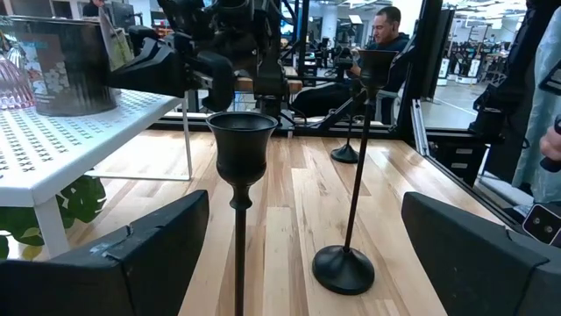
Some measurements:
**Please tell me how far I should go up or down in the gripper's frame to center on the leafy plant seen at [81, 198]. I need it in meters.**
down 0.09 m

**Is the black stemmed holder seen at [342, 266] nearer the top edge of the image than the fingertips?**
no

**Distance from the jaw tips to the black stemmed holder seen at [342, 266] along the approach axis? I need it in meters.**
about 0.15 m

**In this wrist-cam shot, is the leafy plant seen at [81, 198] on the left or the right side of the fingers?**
left

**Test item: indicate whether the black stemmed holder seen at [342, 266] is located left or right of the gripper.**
right

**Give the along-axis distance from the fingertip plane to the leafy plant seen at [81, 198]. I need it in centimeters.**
about 18 cm

